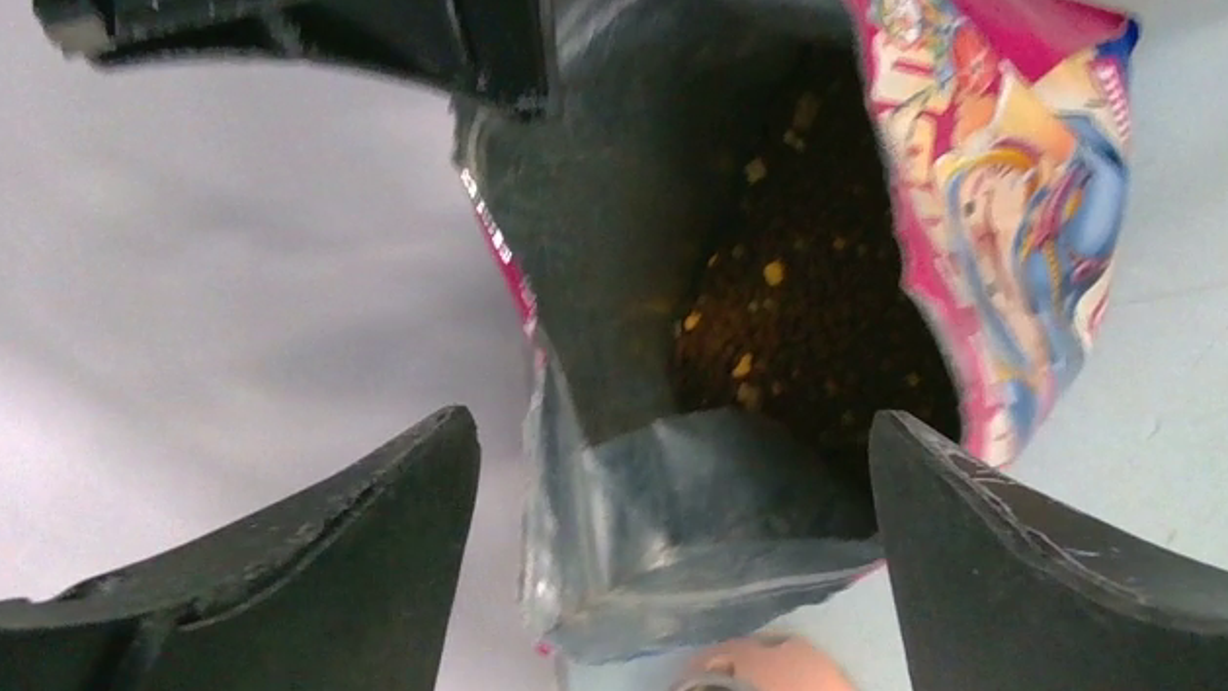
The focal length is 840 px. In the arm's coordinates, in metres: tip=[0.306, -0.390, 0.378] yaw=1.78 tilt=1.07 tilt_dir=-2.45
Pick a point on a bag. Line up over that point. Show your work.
Bag: pixel (801, 221)
Where the gripper would land: (1126, 363)
Gap right in the image ~ -0.120 m
Gap up in the image ~ 0.070 m
Image right, in the arm's axes = (cos(yaw), sin(yaw)) = (cos(1.78), sin(1.78)) = (-0.208, 0.978)
Image up, in the arm's axes = (-sin(yaw), cos(yaw)) = (-0.978, -0.208)
Move = gap right * image right + gap up * image up = -0.120 * (-0.208, 0.978) + 0.070 * (-0.978, -0.208) = (-0.044, -0.132) m
Goal = tip + move = (0.306, -0.390) + (-0.044, -0.132) = (0.262, -0.522) m
Distance to move = sqrt((-0.044)**2 + (-0.132)**2) = 0.139 m
Lined up to begin with (within 0.02 m)? 0.139 >= 0.02, so no
